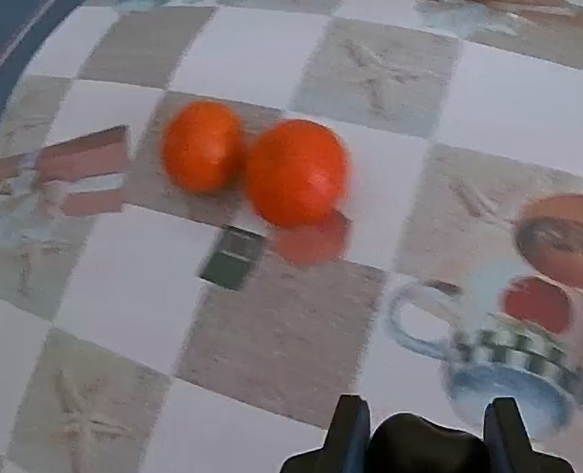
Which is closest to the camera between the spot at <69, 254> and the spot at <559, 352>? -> the spot at <559, 352>
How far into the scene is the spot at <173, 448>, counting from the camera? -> about 17.7 cm
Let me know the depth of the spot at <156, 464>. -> about 17.6 cm
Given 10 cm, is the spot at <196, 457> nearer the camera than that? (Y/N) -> N
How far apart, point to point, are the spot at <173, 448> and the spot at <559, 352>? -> about 14.1 cm
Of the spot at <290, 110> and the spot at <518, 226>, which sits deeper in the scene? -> the spot at <290, 110>
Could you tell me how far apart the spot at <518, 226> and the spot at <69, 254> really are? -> about 19.0 cm
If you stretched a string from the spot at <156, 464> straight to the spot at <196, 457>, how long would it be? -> about 1.6 cm
